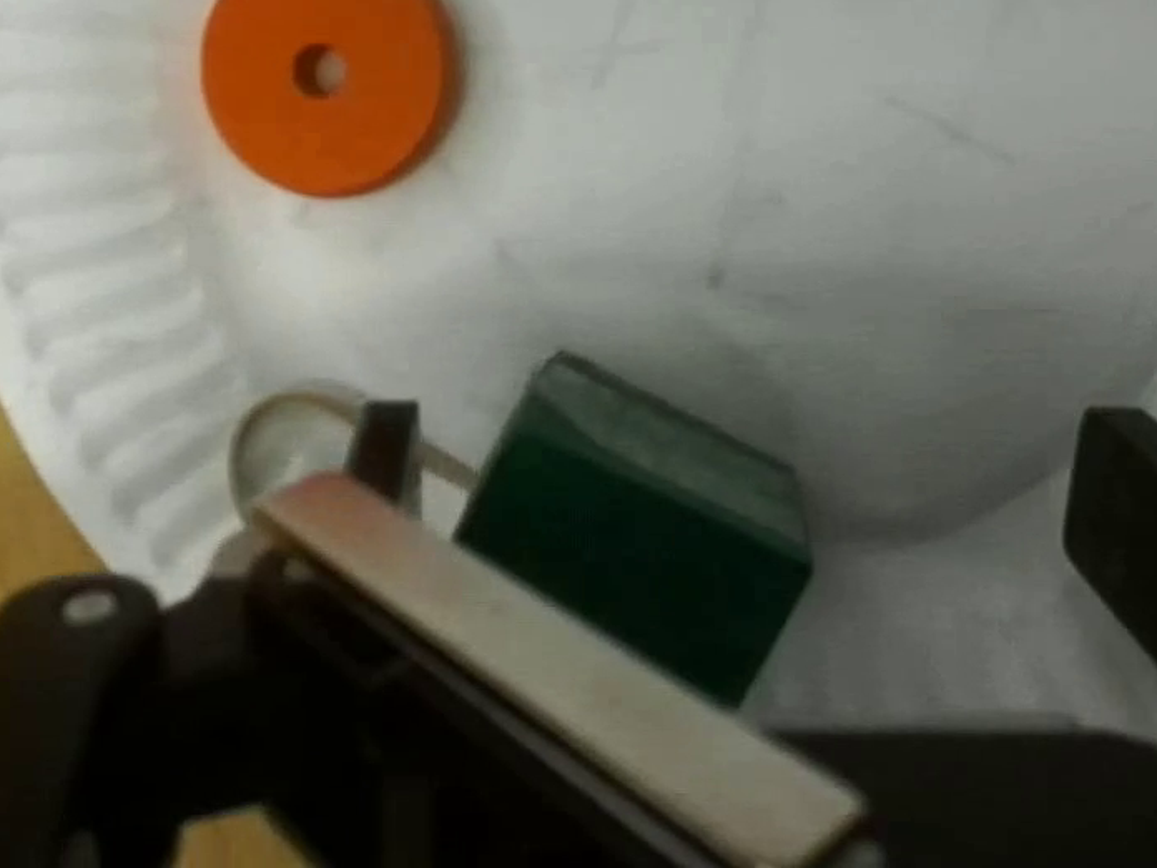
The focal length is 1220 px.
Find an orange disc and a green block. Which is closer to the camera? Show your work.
Orange disc: at (374, 44), depth: about 18.0 cm
Green block: at (630, 544), depth: about 15.1 cm
Comparison: 15.1 < 18.0
Closer: green block
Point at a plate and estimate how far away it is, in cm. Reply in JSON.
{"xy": [946, 4], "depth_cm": 17.2}
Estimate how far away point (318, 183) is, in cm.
18.5
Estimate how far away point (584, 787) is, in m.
0.08
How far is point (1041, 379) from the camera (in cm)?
17.5
